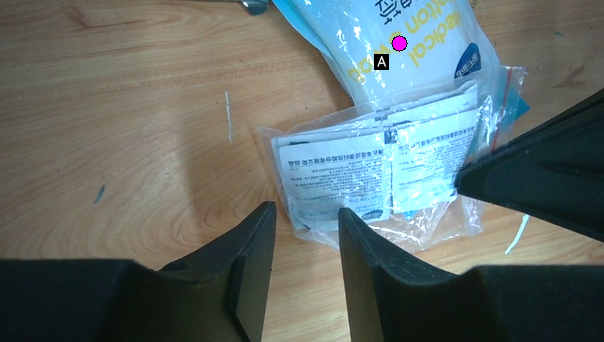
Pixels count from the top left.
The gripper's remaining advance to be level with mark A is 0.047 m.
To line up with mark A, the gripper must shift right.
